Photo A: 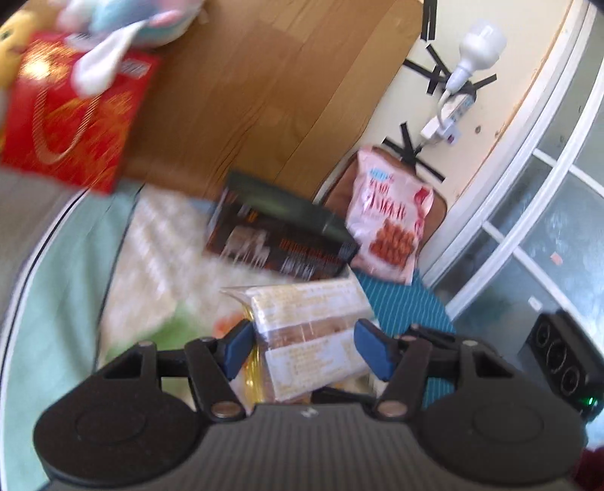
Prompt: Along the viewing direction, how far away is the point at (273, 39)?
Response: Somewhere near 33.4 cm.

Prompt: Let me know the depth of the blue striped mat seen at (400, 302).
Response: The blue striped mat seen at (400, 302) sits about 51.0 cm away.

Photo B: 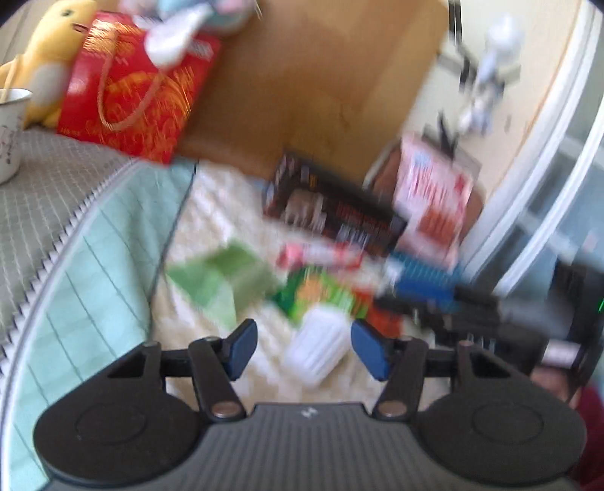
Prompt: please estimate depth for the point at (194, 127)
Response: The camera is 42.4 cm from the point at (194, 127).

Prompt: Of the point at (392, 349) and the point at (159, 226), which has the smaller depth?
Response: The nearer one is the point at (392, 349).

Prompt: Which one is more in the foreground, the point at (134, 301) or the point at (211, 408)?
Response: It's the point at (211, 408).

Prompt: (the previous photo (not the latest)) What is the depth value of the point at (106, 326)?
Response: 18.0 cm from the camera.

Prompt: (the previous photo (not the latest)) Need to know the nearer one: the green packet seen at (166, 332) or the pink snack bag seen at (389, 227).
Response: I'd say the green packet.

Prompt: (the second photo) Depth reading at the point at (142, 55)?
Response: 24.7 cm.

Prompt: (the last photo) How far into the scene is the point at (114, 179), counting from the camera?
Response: 23.2 cm or so.

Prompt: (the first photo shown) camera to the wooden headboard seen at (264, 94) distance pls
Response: Somewhere near 39.2 cm.

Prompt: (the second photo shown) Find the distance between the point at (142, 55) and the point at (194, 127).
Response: Somewhere around 18.2 cm.

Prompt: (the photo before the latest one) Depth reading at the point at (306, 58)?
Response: 36.7 cm.

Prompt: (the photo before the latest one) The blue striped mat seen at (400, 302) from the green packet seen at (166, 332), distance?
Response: It's about 42.7 cm.

